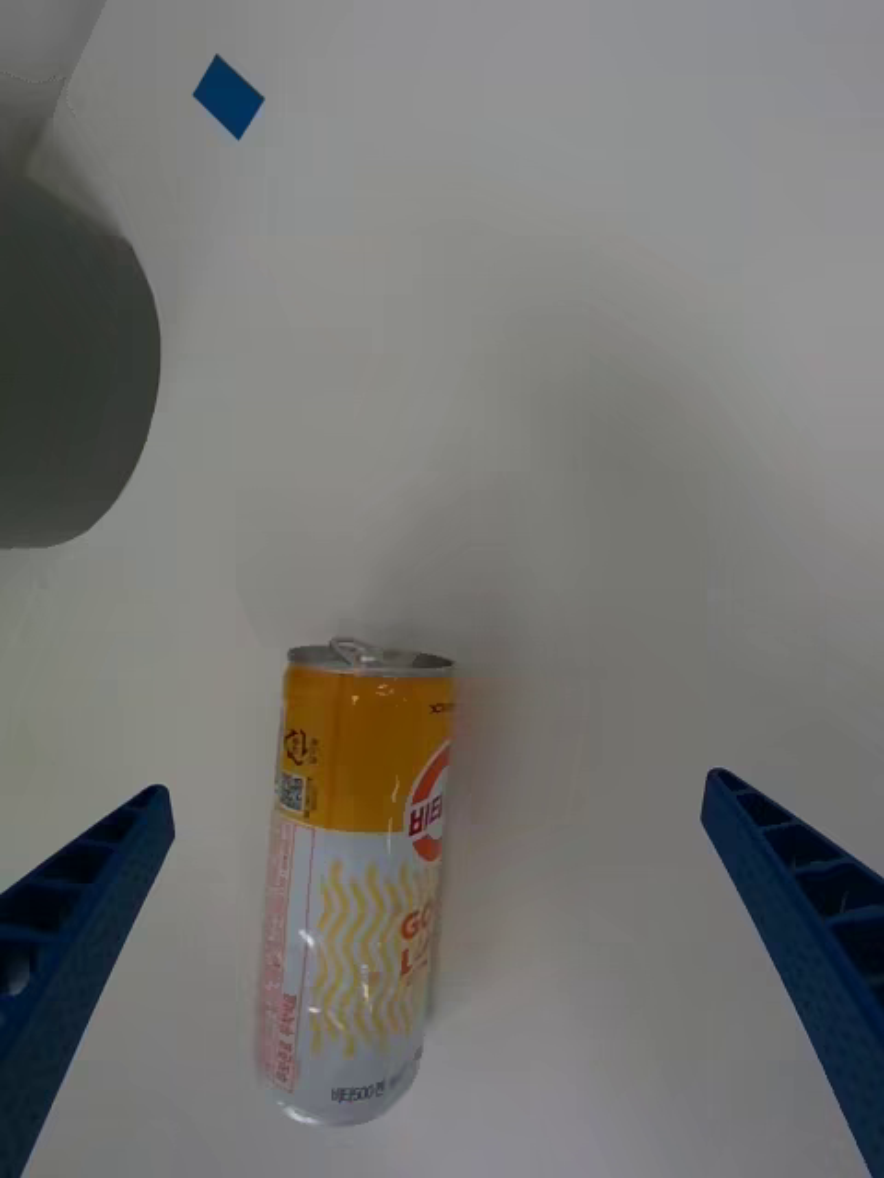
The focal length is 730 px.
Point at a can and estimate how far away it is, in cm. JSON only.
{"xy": [354, 866], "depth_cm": 20.1}
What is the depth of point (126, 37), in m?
0.32
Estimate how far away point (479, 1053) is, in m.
0.23
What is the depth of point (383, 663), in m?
0.24
